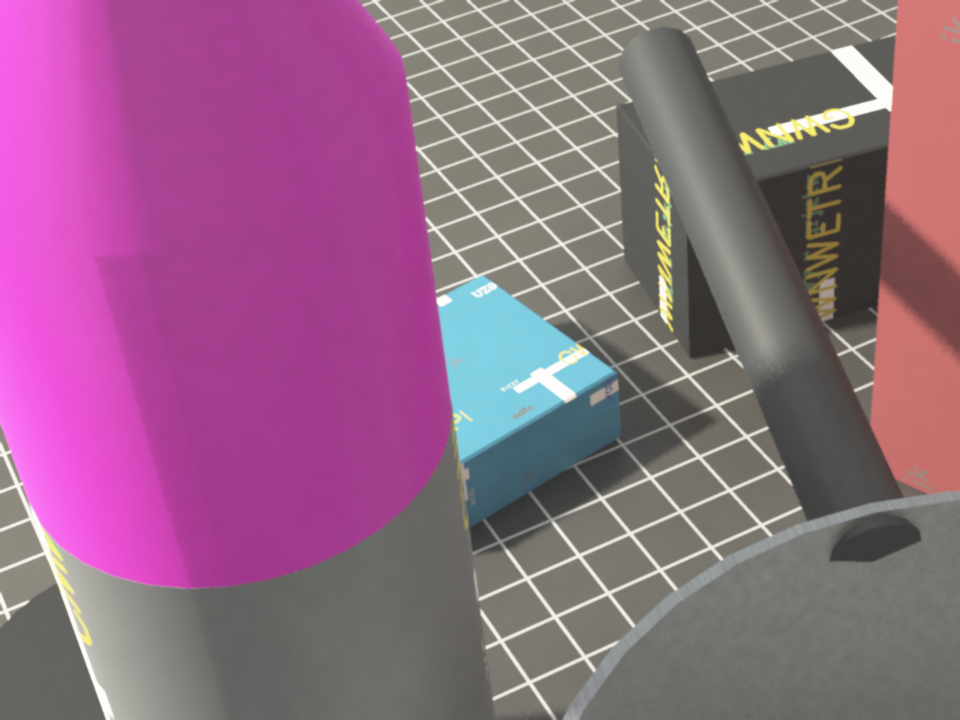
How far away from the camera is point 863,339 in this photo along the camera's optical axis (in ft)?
1.983

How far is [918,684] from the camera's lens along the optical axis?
0.420 m

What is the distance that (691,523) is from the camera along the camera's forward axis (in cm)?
54.5

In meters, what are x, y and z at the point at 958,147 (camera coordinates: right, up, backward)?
(0.126, 0.056, -0.464)

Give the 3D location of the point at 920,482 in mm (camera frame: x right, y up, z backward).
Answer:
(136, -38, -544)

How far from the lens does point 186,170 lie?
0.278 m

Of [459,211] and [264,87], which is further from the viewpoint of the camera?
[459,211]

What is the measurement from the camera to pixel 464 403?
554mm

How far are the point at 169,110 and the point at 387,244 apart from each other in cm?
4.9

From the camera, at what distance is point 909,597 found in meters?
0.401

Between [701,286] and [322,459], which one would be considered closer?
[322,459]

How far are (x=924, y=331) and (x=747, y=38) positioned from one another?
289mm

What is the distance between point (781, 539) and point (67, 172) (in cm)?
17.8

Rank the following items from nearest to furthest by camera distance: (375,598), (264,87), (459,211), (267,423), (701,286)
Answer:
(264,87), (267,423), (375,598), (701,286), (459,211)

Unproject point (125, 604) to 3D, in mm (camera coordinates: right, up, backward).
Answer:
(-68, -47, -338)

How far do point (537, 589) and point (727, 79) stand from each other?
0.198 metres

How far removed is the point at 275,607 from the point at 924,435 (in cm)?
26.3

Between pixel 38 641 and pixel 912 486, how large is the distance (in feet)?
0.887

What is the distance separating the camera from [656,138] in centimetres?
47.2

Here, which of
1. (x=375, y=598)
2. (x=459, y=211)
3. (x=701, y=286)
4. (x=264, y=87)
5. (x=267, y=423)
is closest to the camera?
(x=264, y=87)

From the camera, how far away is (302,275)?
29.3cm

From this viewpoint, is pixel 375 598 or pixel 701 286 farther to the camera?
pixel 701 286

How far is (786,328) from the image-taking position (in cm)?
41.8
